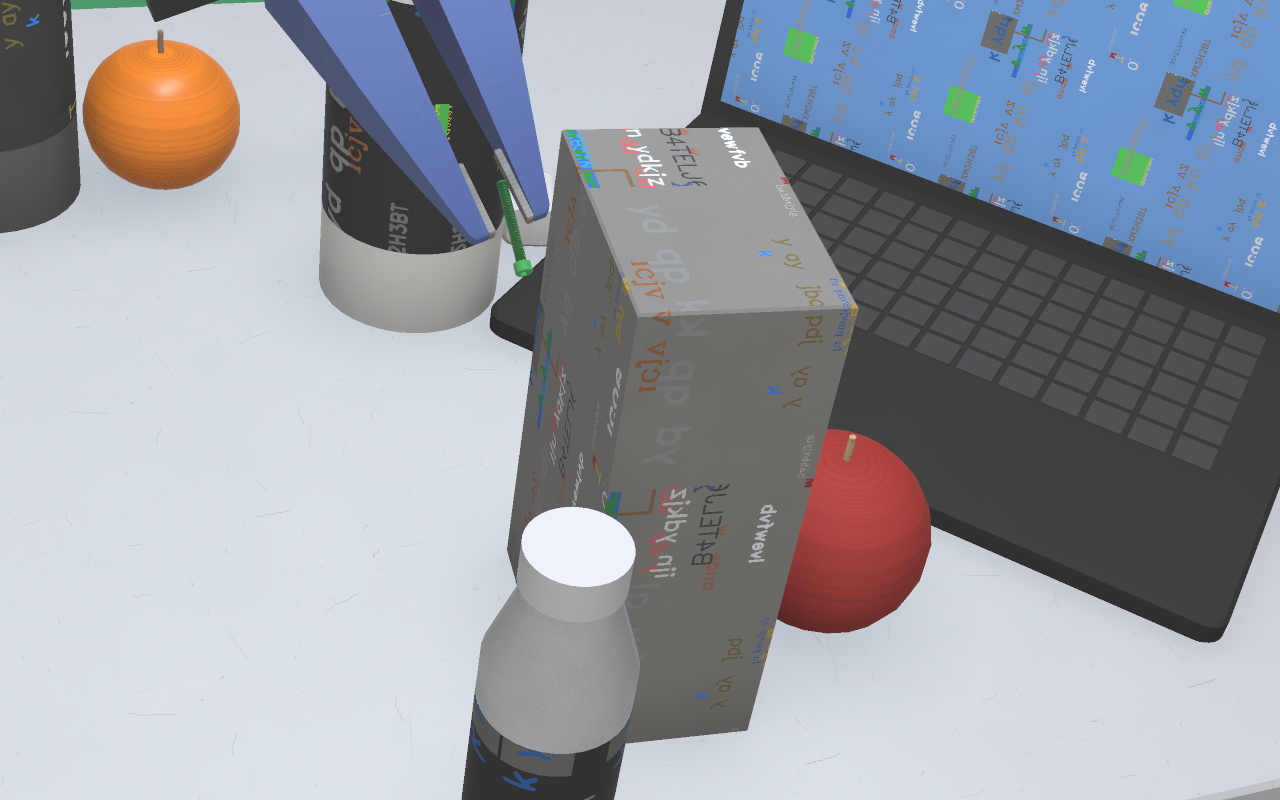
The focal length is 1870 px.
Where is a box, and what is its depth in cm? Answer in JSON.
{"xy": [684, 396], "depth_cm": 52.6}
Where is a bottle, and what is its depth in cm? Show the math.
Pixel: (557, 667)
Edges: (480, 648), (639, 668)
Apparent size = √((639 - 480)² + (668 - 648)²) = 160 px
True size ≈ 4.4 cm
Distance = focal length · true size / apparent size = 1870 · 4.4 / 160 = 51.4 cm
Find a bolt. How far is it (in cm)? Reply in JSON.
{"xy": [519, 254], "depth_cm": 48.8}
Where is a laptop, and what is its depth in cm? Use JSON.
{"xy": [1042, 267], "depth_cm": 86.0}
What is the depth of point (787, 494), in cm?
56.2
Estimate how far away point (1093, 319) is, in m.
0.83
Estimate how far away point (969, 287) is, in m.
0.84
